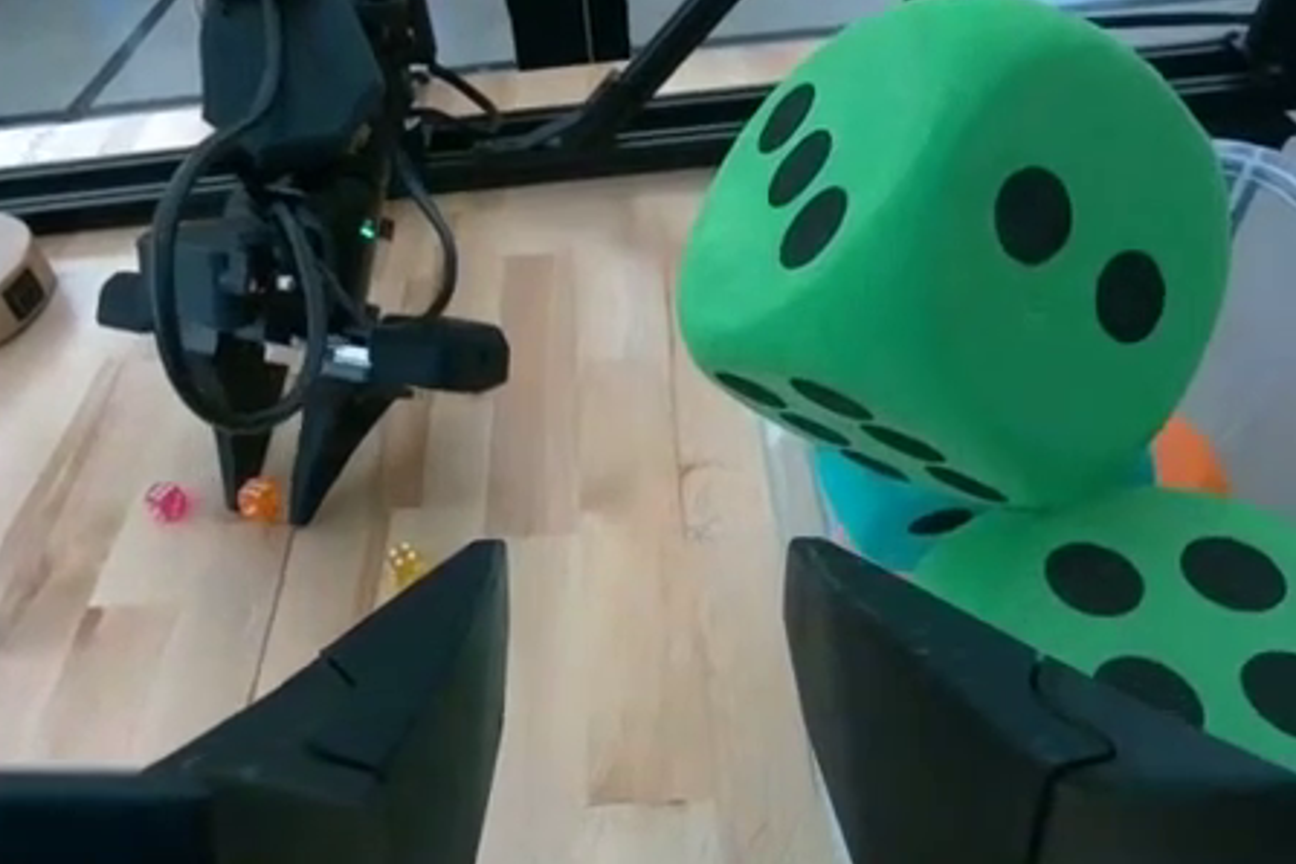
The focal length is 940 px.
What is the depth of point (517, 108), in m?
0.692
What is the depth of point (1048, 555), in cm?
18.3
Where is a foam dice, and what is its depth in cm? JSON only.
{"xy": [955, 256], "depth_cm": 15.3}
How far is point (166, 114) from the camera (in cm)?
75.8
